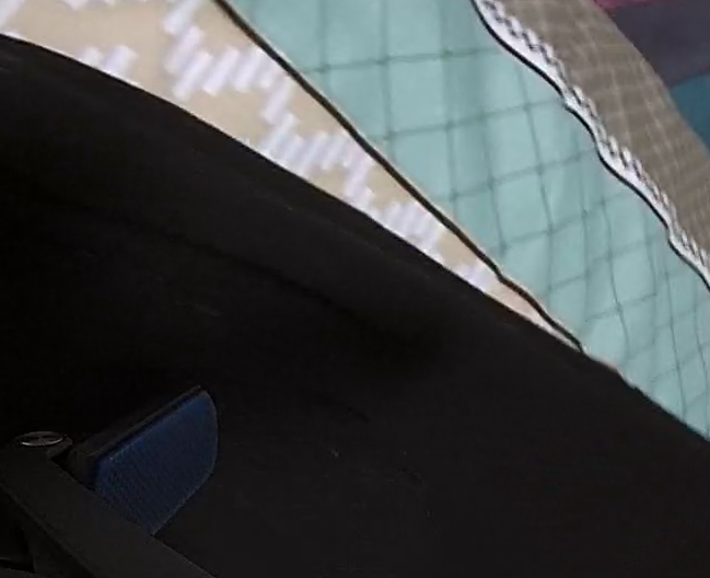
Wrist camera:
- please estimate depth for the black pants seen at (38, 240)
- 18.6 cm.
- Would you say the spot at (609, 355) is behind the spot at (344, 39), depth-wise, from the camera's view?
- Yes.
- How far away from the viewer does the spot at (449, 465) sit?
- 29.9 cm.
